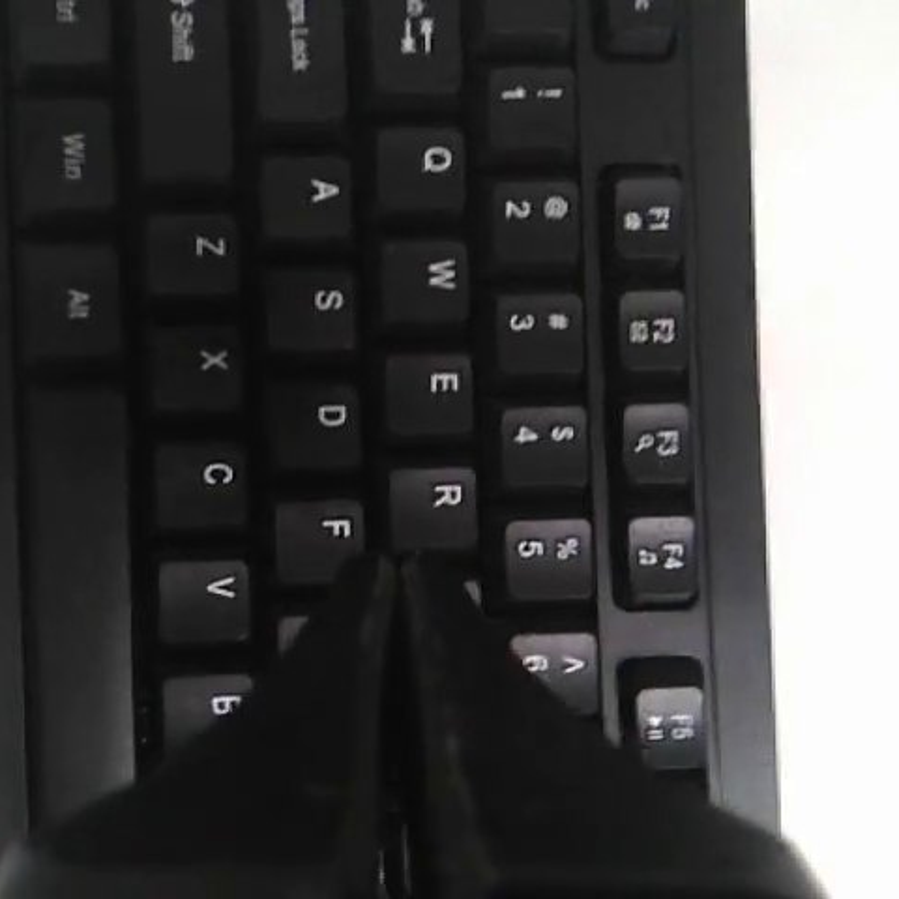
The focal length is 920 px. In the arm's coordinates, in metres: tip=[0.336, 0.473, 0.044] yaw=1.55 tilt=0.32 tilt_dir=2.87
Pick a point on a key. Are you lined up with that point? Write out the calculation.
Key: at (184, 45)
Where the gripper would land: (376, 609)
Gap right in the image: about -0.032 m
Gap up in the image: about 0.090 m
Image right, in the arm's axes = (cos(yaw), sin(yaw)) = (cos(1.55), sin(1.55)) = (0.021, 1.000)
Image up, in the arm's axes = (-sin(yaw), cos(yaw)) = (-1.000, 0.021)
Move = gap right * image right + gap up * image up = -0.032 * (0.021, 1.000) + 0.090 * (-1.000, 0.021) = (-0.091, -0.030) m
New position = tip + move = (0.336, 0.473) + (-0.091, -0.030) = (0.245, 0.443) m
Length of the move = sqrt((-0.091)^2 + (-0.030)^2) = 0.096 m
Lined up (within 0.02 m)? 0.096 >= 0.02, so no
